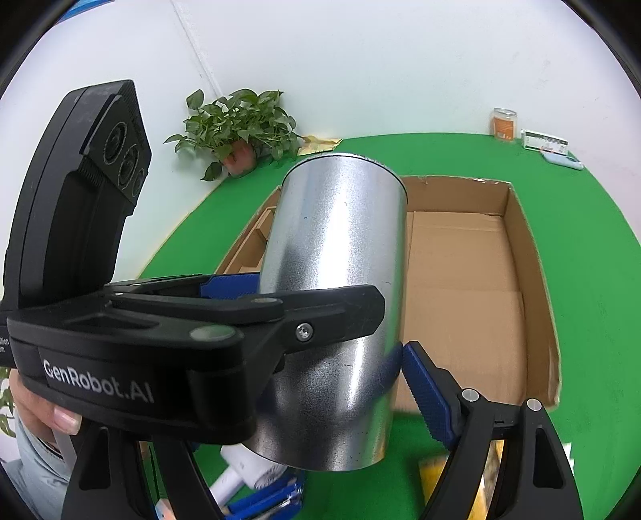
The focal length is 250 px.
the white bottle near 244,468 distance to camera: 196 millimetres
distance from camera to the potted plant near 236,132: 685 millimetres
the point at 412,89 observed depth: 592 millimetres
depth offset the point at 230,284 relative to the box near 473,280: -154 millimetres
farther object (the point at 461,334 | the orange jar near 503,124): the orange jar near 503,124
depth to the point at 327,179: 131 millimetres
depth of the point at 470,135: 620 millimetres
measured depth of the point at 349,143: 785 millimetres
